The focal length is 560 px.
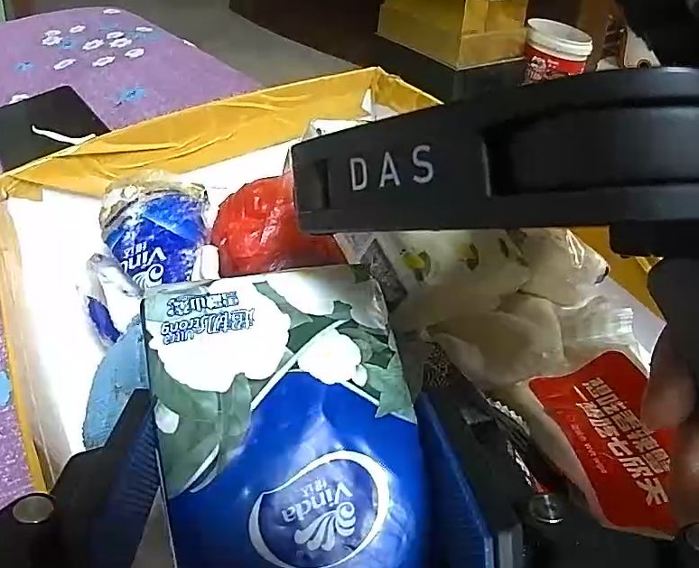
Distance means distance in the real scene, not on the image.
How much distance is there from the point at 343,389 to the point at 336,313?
0.017 meters

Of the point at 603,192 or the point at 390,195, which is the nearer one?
the point at 603,192

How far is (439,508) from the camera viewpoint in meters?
0.099

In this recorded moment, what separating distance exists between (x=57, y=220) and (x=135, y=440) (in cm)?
20.7

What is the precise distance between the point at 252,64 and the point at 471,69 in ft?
3.212

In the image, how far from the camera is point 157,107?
0.365 m

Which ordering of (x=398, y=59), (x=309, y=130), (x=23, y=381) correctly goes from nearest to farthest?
(x=23, y=381) < (x=309, y=130) < (x=398, y=59)

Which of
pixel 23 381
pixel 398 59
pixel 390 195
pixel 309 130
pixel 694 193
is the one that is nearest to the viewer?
pixel 694 193

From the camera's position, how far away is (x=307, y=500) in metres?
0.097

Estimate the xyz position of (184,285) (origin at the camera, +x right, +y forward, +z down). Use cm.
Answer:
(-3.5, 11.7, 0.1)

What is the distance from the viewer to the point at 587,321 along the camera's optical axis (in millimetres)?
194

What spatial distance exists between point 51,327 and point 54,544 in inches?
6.70

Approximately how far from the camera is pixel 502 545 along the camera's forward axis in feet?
0.240

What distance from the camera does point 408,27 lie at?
2033 mm

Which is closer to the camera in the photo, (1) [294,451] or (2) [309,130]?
(1) [294,451]

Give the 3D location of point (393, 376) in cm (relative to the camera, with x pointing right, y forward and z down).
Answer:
(0.9, 11.3, 1.9)

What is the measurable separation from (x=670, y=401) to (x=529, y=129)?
0.066 meters

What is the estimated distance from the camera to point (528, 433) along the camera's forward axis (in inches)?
6.19

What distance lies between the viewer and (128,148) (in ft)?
0.864

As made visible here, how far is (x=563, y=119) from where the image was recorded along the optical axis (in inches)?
2.58

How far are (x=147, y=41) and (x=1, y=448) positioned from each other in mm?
427

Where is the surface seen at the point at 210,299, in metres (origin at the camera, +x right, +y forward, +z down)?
(-0.029, 0.114, 0.003)

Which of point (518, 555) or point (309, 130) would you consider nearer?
point (518, 555)
